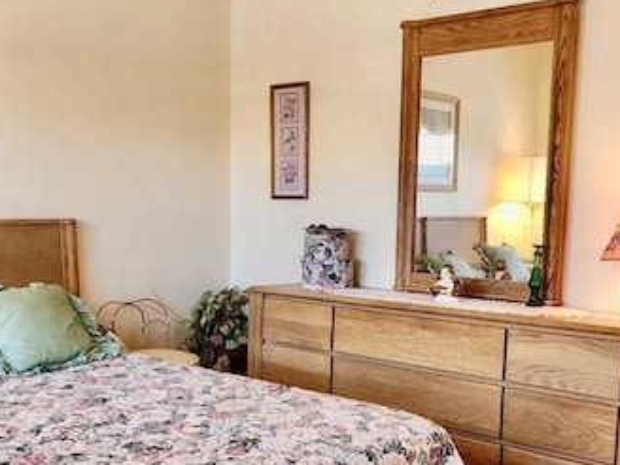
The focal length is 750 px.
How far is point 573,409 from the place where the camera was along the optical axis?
2457mm

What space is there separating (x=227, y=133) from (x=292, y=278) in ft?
2.93

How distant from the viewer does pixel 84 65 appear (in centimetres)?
353

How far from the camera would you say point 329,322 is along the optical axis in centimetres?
315

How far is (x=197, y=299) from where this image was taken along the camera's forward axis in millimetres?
4043

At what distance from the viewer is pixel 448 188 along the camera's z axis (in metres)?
3.27

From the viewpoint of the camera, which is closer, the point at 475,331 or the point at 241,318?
the point at 475,331

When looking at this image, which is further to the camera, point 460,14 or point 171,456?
point 460,14

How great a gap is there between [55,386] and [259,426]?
0.83 metres

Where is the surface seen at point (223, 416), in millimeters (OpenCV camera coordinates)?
(-241, 520, 2092)

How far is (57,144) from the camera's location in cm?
343

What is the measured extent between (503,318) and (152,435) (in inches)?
51.9

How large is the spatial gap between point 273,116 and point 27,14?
1251 millimetres

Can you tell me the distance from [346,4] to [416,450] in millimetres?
2414

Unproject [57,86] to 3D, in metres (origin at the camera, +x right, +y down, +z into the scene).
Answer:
(-1.11, -0.64, 3.43)

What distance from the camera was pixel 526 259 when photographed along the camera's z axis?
302cm

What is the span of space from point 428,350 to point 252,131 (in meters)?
1.79

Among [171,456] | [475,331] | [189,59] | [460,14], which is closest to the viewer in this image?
[171,456]

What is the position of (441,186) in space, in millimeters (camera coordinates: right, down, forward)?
(576, -198, 3300)

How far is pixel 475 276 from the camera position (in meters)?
3.17

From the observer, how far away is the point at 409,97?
343 cm

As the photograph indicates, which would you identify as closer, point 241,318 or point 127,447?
point 127,447

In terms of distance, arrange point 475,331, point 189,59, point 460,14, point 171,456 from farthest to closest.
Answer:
point 189,59 > point 460,14 > point 475,331 > point 171,456
